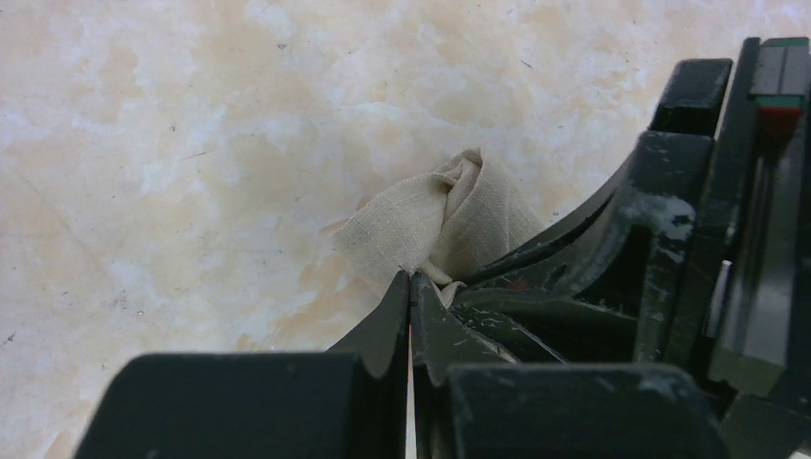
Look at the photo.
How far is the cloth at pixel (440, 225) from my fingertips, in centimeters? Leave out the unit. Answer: 2.7
